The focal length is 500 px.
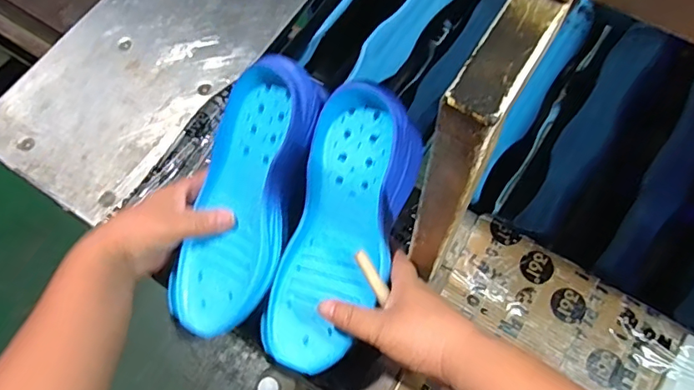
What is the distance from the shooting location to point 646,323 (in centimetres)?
49.0

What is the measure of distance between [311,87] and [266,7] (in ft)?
0.99

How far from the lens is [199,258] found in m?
0.46

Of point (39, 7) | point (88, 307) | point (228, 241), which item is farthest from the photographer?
point (39, 7)

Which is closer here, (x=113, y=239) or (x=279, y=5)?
(x=113, y=239)

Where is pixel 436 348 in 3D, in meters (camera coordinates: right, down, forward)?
(0.059, 0.101, 0.332)

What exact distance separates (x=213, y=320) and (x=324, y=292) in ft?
0.33

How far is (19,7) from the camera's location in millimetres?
1060

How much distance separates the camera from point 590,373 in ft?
1.56

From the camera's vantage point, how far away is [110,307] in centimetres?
41.9

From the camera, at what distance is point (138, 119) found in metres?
0.60

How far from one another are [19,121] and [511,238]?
0.58 meters

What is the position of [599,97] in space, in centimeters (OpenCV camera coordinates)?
(32.1, -12.5, 64.2)

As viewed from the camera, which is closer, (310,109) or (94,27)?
(310,109)

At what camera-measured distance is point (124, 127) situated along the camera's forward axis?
596 mm

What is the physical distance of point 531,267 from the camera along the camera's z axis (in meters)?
0.52

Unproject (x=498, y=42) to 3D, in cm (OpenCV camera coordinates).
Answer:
(6.6, -6.7, 22.1)

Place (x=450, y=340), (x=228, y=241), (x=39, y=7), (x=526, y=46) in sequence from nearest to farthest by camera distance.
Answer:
(x=526, y=46) → (x=450, y=340) → (x=228, y=241) → (x=39, y=7)

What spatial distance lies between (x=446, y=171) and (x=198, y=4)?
52.9 centimetres

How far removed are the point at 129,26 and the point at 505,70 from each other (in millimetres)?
588

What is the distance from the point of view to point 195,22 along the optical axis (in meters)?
0.65

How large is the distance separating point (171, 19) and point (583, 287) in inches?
22.98

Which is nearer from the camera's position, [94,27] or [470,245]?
[470,245]
